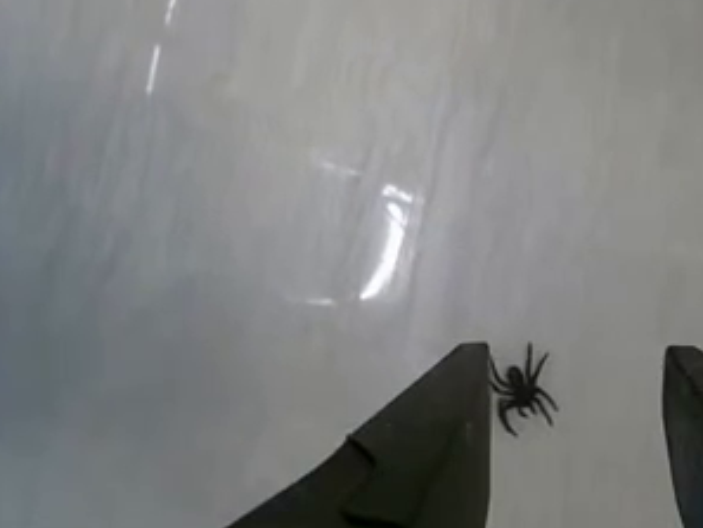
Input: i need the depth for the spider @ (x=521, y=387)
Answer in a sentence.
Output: The estimated depth of the spider @ (x=521, y=387) from the camera is 0.288 m.
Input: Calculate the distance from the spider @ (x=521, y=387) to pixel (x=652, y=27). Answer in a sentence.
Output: Pixel (x=652, y=27) lies at a distance from the spider @ (x=521, y=387) of about 0.162 m.
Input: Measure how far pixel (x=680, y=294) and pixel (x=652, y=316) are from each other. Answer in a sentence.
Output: A string stretched from pixel (x=680, y=294) to pixel (x=652, y=316) would measure 0.017 m.
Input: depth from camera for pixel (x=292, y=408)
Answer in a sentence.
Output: The estimated depth of pixel (x=292, y=408) from the camera is 0.275 m.
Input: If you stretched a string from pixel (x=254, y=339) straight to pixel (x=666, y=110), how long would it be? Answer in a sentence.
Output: The direct distance between pixel (x=254, y=339) and pixel (x=666, y=110) works out to 0.191 m.
